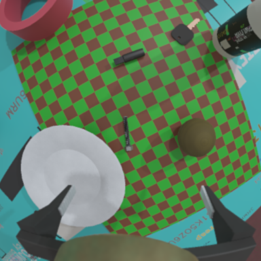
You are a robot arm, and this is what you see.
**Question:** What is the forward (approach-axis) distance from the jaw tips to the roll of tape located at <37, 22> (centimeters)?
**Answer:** Around 8.7 cm

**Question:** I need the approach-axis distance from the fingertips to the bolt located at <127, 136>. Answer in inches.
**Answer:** Around 4.4 in

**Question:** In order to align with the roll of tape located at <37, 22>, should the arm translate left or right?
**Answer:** Left

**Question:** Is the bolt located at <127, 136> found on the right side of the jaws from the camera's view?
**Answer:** No

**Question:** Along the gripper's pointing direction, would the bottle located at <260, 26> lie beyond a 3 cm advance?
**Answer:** Yes

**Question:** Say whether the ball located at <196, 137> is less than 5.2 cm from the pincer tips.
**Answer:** No

